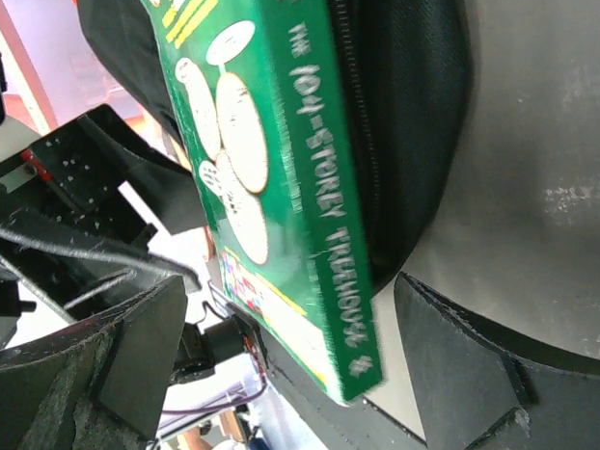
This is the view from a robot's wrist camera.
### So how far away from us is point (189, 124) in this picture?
20cm

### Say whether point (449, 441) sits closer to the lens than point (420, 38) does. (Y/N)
Y

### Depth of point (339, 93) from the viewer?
11cm

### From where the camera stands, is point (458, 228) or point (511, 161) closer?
Point (511, 161)

